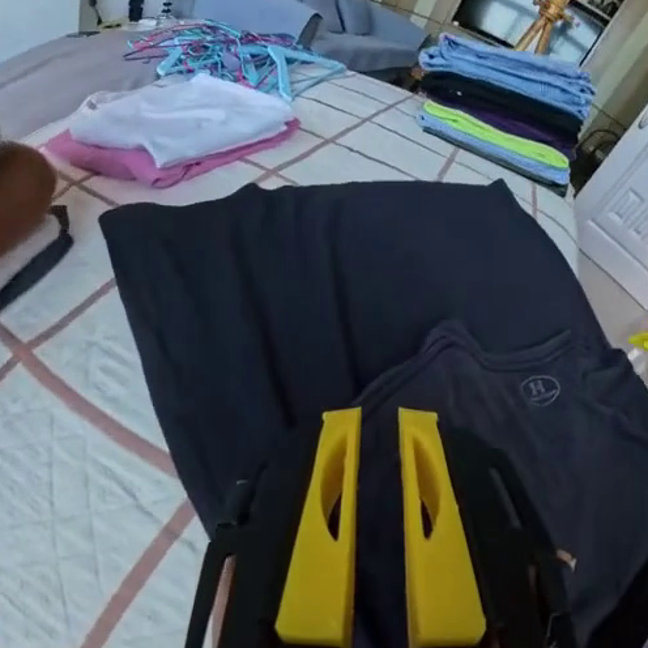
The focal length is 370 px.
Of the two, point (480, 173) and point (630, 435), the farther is point (480, 173).
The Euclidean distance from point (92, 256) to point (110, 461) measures 27.4 cm.
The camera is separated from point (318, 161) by 69.4 cm.
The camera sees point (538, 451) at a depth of 35.6 cm.
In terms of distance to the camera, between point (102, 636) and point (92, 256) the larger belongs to point (92, 256).
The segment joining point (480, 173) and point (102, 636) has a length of 110.8 cm.
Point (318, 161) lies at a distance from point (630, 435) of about 71.8 cm.
